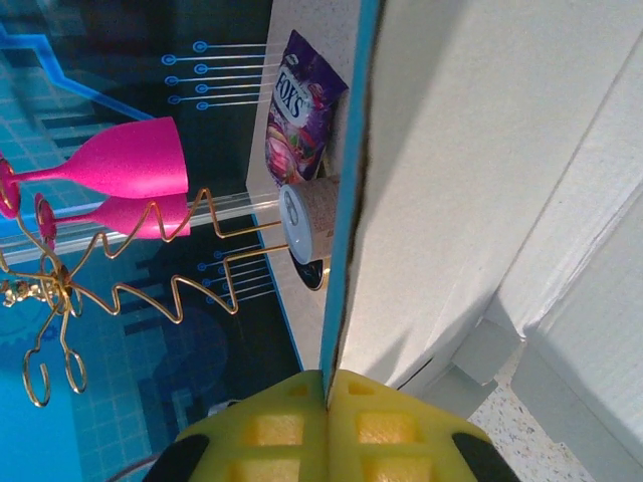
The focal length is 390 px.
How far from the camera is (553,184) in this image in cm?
16.9

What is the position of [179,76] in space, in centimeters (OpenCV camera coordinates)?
(-19.2, -22.5, 52.3)

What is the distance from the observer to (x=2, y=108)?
482 mm

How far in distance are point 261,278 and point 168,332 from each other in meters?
0.219

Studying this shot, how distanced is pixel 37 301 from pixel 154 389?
0.914ft

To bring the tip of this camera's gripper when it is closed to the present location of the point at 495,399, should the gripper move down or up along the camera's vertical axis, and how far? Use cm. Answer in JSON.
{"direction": "down", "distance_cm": 6.5}

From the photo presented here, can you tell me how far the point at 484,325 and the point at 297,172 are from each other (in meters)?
0.241

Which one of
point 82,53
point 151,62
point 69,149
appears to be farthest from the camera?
point 69,149

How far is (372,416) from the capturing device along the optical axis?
0.071 meters

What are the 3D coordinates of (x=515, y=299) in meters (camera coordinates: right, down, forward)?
(0.105, 0.030, 0.213)

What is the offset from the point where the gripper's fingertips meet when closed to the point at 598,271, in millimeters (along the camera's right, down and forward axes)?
(119, -23, 77)

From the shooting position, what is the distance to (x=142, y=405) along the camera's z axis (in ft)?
2.379

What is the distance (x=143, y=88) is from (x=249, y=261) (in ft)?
1.434

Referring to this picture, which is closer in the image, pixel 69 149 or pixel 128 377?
pixel 69 149

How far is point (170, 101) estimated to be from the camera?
56.0cm

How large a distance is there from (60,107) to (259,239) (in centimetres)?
46.7

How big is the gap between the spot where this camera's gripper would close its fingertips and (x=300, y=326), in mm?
608

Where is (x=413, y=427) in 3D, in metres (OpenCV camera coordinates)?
(0.016, 0.032, 0.068)

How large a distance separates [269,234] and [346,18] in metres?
0.478

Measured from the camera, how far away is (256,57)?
533mm

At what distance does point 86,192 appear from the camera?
0.695 m

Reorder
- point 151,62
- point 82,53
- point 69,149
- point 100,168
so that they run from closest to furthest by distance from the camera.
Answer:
point 100,168, point 82,53, point 151,62, point 69,149

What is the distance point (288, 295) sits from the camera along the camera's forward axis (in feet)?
2.373

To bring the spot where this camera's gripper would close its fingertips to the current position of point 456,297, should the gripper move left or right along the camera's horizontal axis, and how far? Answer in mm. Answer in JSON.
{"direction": "right", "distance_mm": 56}

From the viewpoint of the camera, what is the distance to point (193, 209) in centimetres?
52.2

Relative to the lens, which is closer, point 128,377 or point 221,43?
point 221,43
